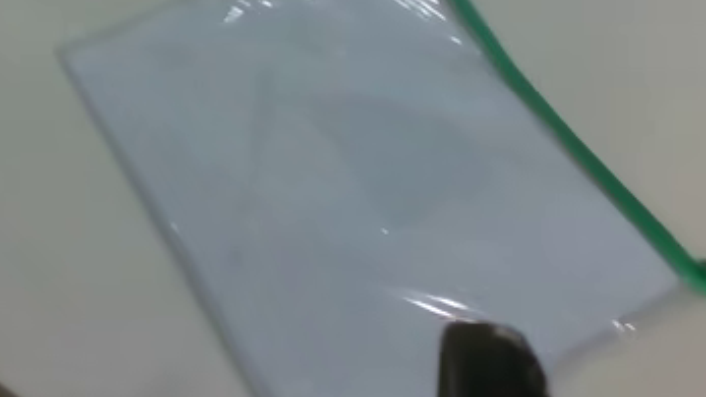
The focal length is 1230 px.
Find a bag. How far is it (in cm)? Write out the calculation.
Position in the image: (369, 182)
Opposite edges: (192, 284), (532, 89)
Apparent size = sqrt((532 - 192)^2 + (284 - 89)^2) = 392 px
Real size: about 21.3 cm
Distance = focal length * real size / apparent size = 1230 * 21.3 / 392 = 66.8 cm
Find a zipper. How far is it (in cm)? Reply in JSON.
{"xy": [527, 92], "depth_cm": 66.5}
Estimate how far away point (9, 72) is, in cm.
69.0
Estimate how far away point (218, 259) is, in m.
0.611
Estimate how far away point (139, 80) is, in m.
0.683
